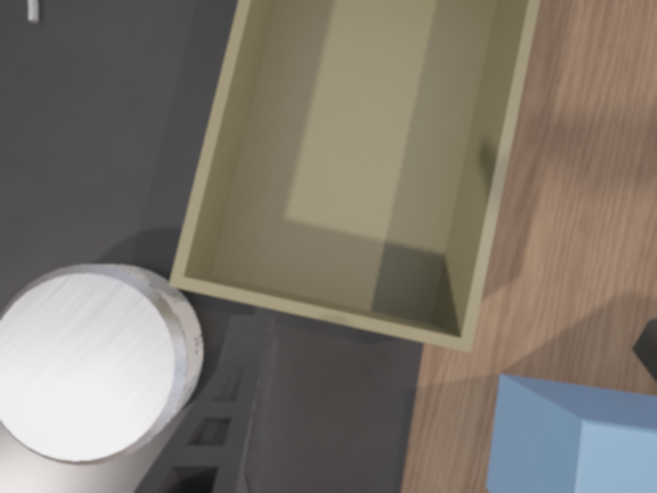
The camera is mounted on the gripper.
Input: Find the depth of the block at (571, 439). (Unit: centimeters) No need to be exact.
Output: approximately 16 centimeters
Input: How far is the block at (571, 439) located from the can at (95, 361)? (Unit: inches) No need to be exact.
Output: approximately 7 inches
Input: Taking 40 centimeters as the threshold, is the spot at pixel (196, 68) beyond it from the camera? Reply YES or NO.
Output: NO
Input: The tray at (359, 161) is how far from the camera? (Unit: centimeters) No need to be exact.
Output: approximately 22 centimeters
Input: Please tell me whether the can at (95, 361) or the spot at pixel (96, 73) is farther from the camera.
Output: the spot at pixel (96, 73)
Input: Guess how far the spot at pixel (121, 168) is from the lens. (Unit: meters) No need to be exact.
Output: approximately 0.22 meters
